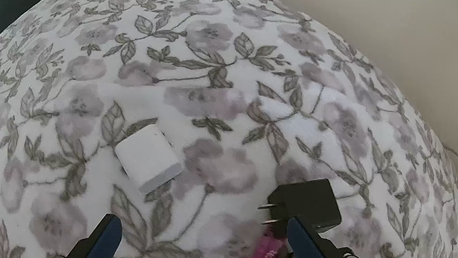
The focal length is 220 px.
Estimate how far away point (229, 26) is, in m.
0.253
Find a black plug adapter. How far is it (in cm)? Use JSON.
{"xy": [305, 204], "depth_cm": 14.1}
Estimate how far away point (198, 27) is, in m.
0.250
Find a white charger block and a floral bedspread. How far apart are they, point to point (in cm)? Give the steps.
White charger block: at (148, 158), depth ≈ 15.8 cm
Floral bedspread: at (204, 64), depth ≈ 22.5 cm
Offset in the image plane ≈ 11.3 cm
Depth offset = 22.5 − 15.8 = 6.7 cm
Total distance = √(offset in the image plane² + depth offset²) = √(11.3² + 6.7²) = 13.1 cm
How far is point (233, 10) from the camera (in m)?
0.270
